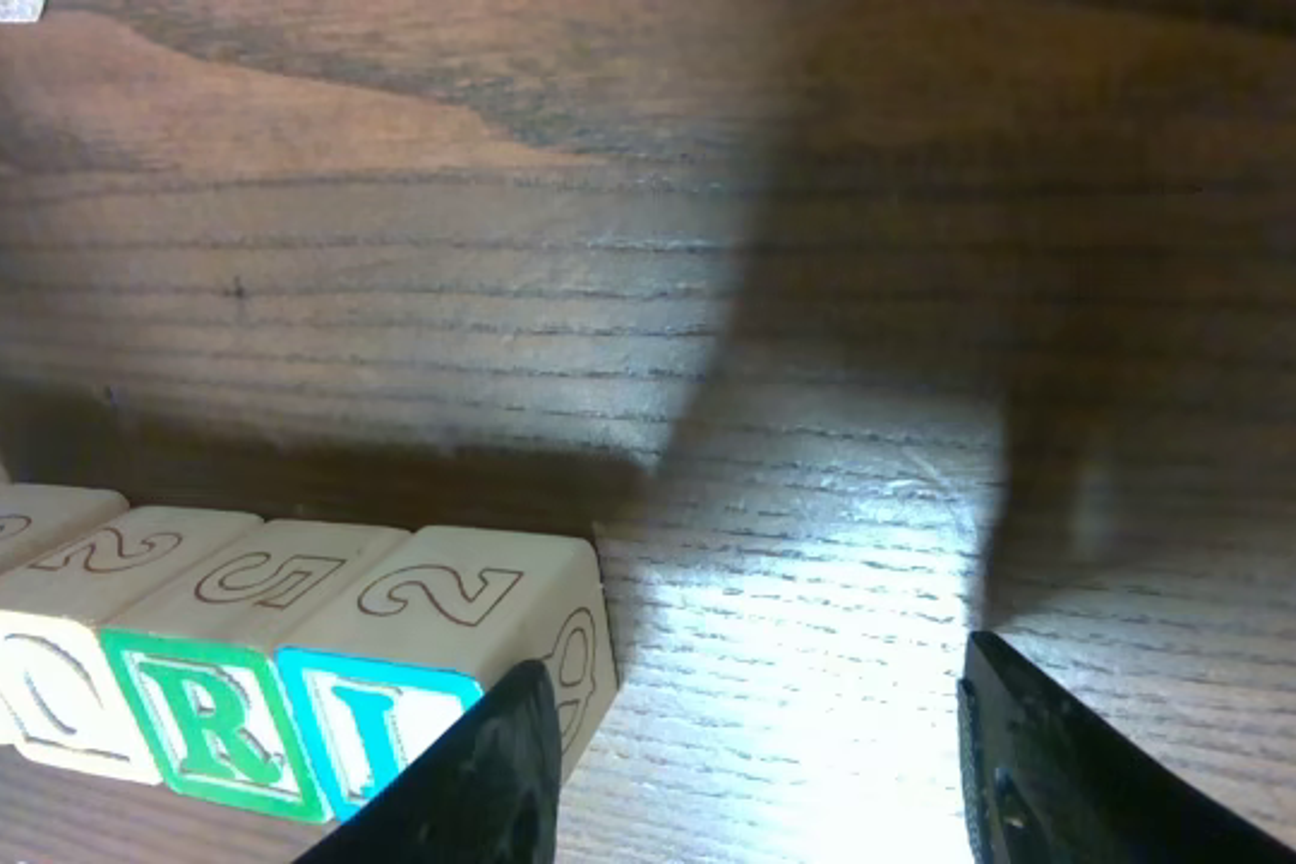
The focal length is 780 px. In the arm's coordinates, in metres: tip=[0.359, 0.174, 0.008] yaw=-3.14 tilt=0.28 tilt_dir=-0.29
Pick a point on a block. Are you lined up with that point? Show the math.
Block: pixel (49, 603)
Going straight down, the gripper lands at: (769, 631)
Error right in the picture ≈ -0.097 m
Error up in the picture ≈ 0.005 m
Picture right, in the arm's axes = (cos(yaw), sin(yaw)) = (cos(-3.14), sin(-3.14)) = (-1.000, -0.002)
Picture up, in the arm's axes = (-sin(yaw), cos(yaw)) = (0.002, -1.000)
Move = error right × picture right + error up × picture up = -0.097 × (-1.000, -0.002) + 0.005 × (0.002, -1.000) = (0.097, -0.005) m
Goal = tip + move = (0.359, 0.174) + (0.097, -0.005) = (0.456, 0.169) m
Length of the move = √(0.097² + (-0.005)²) = 0.097 m
Lined up (within 0.02 m)? 0.097 ≥ 0.02, so no
